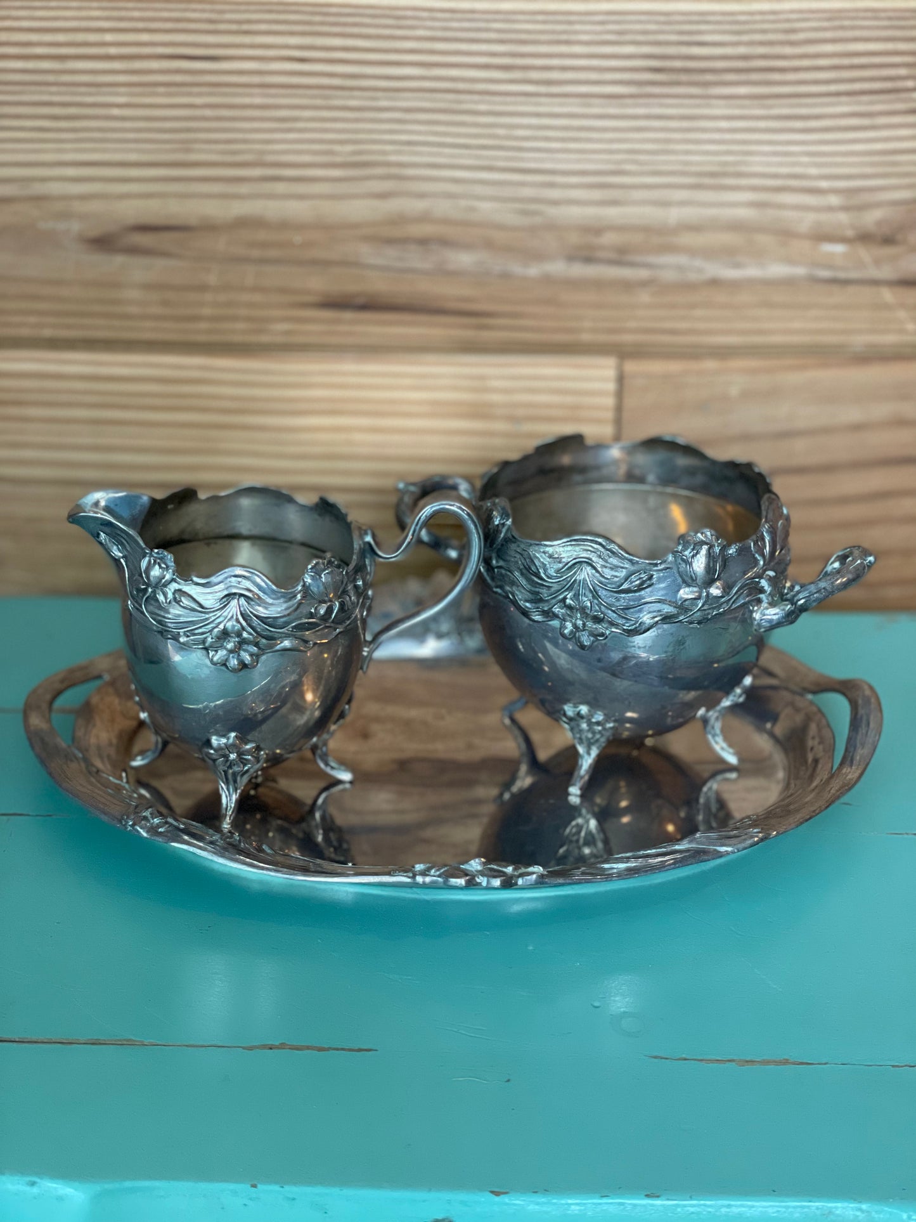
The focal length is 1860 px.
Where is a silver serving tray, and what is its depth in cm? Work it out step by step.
Pixel: (458, 782)
Edge pixels: (61, 782), (867, 764)
Size in the image = sqrt((867 - 61)^2 + (782 - 764)^2) = 806 px
Actual size ≈ 32.3 cm
Distance from the camera = focal length * actual size / size in the image = 1860 * 32.3 / 806 = 74.5 cm
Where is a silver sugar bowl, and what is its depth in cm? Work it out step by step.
Pixel: (632, 582)
Edge pixels: (397, 516), (859, 578)
Size in the image = sqrt((859 - 397)^2 + (578 - 516)^2) = 466 px
Actual size ≈ 17.8 cm
Distance from the camera = focal length * actual size / size in the image = 1860 * 17.8 / 466 = 71.0 cm
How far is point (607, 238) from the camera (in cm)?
92.0
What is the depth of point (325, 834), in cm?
71.6
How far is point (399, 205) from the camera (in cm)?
91.3
